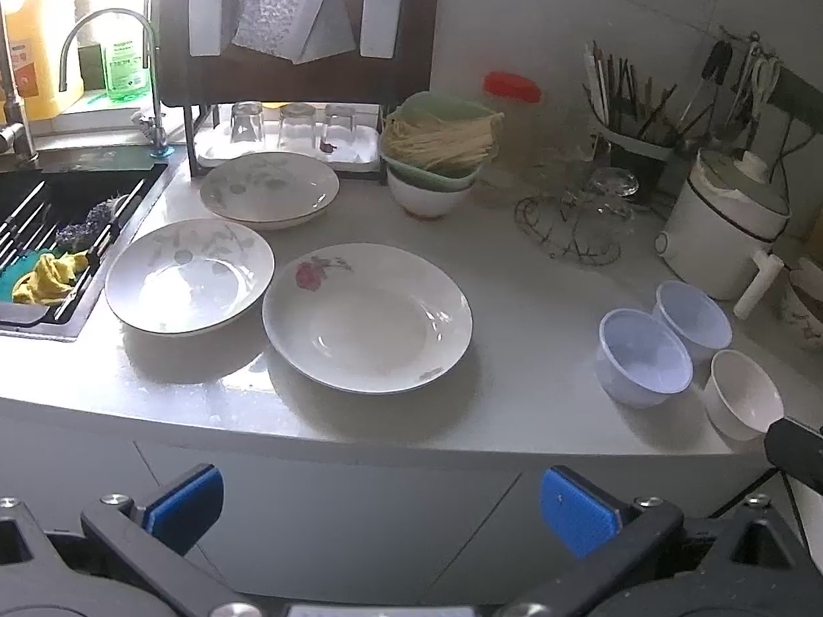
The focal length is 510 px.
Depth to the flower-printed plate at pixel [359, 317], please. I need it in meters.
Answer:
About 0.512 m
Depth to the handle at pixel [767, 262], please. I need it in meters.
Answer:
About 0.519 m
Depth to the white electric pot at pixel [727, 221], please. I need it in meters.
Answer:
About 0.543 m
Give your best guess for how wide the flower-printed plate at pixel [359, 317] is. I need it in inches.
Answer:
About 7.9 in
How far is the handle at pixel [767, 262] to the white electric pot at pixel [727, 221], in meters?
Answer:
About 0.079 m
